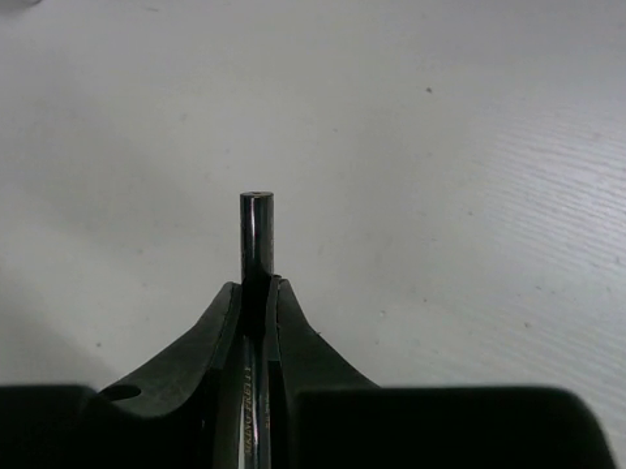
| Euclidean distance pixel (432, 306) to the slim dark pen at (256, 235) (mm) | 134 |
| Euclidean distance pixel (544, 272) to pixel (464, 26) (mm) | 126 |
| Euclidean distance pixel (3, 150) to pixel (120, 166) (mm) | 107 |
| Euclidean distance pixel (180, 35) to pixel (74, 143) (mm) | 100 |
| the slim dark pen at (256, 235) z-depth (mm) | 142 |
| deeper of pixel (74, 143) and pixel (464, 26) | pixel (74, 143) |
